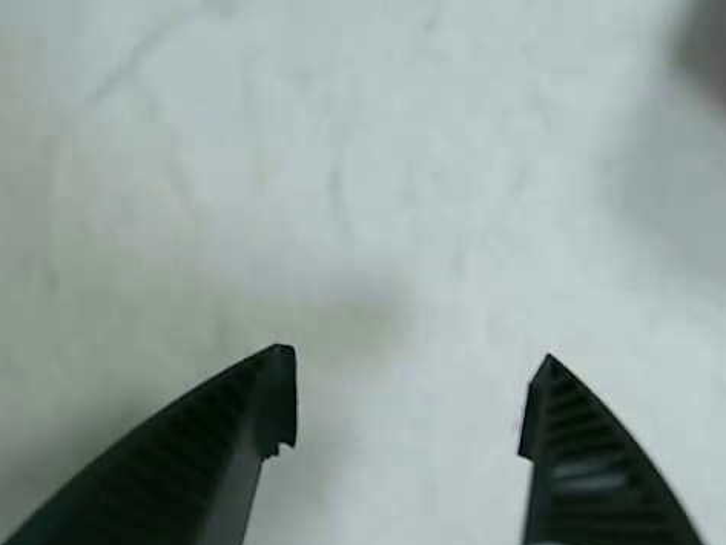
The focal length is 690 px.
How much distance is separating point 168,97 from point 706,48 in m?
0.15

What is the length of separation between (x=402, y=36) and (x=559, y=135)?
48mm

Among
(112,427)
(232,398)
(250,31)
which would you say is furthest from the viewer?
(250,31)

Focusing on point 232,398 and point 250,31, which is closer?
point 232,398

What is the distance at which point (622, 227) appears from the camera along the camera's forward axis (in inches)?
7.11

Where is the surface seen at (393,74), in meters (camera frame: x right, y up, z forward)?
(0.008, 0.051, 0.178)

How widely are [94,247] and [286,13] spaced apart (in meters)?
0.08

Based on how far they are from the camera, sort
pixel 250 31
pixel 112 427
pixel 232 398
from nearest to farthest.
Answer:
pixel 232 398 → pixel 112 427 → pixel 250 31

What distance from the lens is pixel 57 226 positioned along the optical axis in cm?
14.9

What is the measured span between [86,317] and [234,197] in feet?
0.14

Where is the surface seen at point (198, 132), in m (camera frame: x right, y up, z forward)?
(-0.039, 0.033, 0.162)

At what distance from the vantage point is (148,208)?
0.508ft

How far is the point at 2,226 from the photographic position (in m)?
0.15

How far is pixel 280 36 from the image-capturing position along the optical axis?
0.17 metres

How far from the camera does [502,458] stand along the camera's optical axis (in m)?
0.16

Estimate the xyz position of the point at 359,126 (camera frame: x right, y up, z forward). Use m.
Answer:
(-0.001, 0.036, 0.172)

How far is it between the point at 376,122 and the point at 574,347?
0.241 feet

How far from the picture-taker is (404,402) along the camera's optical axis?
6.18 inches

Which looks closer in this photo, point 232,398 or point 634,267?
point 232,398

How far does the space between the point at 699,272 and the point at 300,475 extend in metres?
0.11

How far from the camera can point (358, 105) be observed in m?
0.17

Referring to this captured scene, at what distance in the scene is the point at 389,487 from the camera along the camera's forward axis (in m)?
0.15
